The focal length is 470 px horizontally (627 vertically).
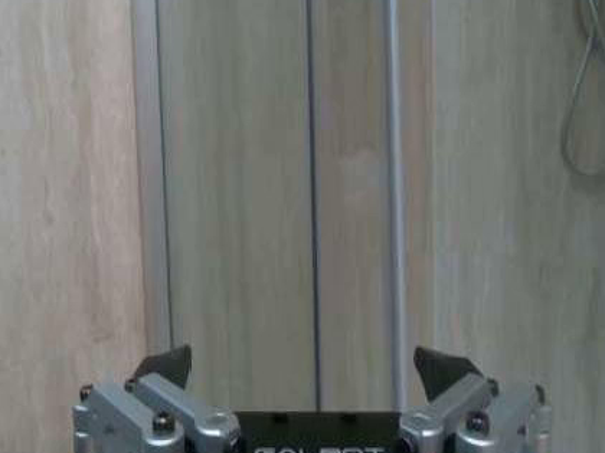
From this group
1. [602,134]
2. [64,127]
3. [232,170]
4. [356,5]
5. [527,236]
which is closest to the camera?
[356,5]

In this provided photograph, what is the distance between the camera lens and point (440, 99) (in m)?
1.25

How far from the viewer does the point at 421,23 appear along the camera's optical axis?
1217mm

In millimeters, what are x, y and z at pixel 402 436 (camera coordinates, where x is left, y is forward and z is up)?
(-28, 133, -43)

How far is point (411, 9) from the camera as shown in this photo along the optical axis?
1.17m

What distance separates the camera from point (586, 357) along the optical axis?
1.04m

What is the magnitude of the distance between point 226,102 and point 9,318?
0.40 metres

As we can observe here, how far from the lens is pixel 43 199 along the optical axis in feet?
2.25

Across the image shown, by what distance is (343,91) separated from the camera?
474mm

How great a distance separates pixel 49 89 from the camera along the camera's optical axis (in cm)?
68.0

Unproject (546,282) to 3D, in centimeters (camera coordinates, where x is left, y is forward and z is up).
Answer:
(-55.2, 109.1, -9.4)

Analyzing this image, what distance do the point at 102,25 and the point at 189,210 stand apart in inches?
10.49

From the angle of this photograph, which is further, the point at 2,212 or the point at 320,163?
the point at 2,212

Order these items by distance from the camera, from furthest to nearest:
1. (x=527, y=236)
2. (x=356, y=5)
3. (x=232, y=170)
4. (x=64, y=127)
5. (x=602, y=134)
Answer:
(x=527, y=236), (x=602, y=134), (x=64, y=127), (x=232, y=170), (x=356, y=5)

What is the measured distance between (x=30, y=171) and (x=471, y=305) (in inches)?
40.26

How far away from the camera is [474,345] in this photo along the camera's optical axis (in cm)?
122.7

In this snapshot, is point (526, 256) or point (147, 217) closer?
point (147, 217)

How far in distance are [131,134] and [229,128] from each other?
0.794 ft

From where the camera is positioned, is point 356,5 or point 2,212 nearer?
point 356,5

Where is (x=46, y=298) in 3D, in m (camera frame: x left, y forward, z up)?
(0.390, 0.700, -0.082)

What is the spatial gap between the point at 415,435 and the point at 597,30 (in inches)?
42.53

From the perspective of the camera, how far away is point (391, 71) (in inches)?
18.38

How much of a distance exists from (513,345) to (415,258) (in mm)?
290
